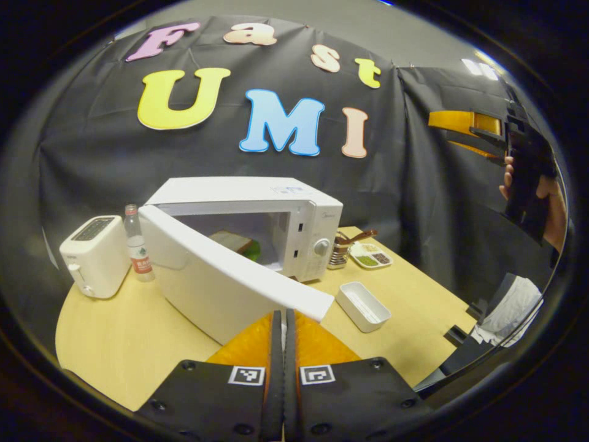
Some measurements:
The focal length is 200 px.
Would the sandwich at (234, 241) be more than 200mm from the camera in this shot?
Yes.
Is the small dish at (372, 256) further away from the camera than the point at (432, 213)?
No.
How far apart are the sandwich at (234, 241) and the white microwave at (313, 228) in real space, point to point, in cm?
24.8cm.
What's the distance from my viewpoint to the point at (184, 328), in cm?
31.6cm.
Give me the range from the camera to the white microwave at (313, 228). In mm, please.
457mm.
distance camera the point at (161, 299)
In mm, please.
370mm.
